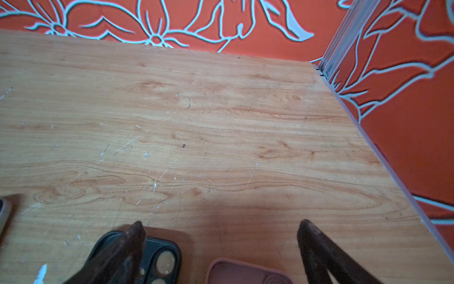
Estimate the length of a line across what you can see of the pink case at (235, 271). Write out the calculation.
True size: about 6.3 cm
Edges: (207, 271), (279, 271)
Size in pixels = 279 - 207 = 72 px
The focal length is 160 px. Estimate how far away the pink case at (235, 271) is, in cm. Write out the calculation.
Distance from the camera = focal length * true size / size in pixels = 160 * 6.3 / 72 = 14.0 cm
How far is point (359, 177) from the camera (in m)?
0.209
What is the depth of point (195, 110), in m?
0.258
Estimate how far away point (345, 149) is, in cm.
23.7
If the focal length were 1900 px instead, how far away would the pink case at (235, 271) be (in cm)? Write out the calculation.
Distance from the camera = focal length * true size / size in pixels = 1900 * 6.3 / 72 = 166.2 cm
